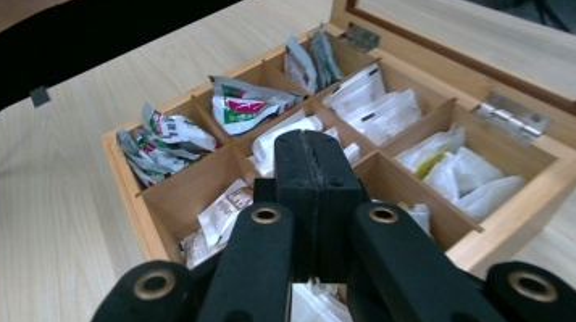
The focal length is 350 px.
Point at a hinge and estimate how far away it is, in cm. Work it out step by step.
Location: (502, 111)
Edge pixels: (504, 130), (518, 103)
Span in pixels = √((518 - 504)² + (130 - 103)²) = 30 px
True span ≈ 1.9 cm
Depth = focal length × true span / span in pixels = 350 × 1.9 / 30 = 22.2 cm
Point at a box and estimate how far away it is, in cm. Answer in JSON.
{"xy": [507, 78], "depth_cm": 21.8}
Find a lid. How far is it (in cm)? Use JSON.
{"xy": [439, 4], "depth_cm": 46.9}
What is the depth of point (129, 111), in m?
0.417
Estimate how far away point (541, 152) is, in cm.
19.9
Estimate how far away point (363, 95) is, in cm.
27.6
